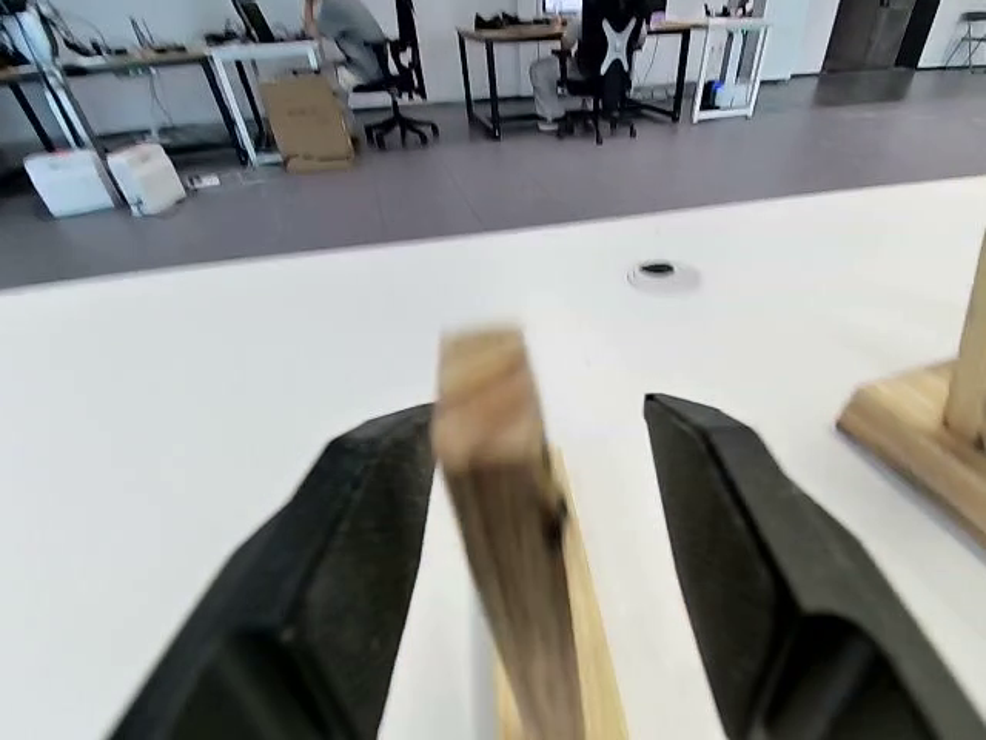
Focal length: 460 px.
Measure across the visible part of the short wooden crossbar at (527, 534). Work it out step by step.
Actual size ≈ 1.6 cm
Endpoints: (466, 549), (565, 525)
Apparent size = √((565 − 466)² + (549 − 525)²) = 102 px
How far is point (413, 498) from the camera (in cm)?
8.3
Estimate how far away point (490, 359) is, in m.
0.084
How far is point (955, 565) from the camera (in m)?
0.194
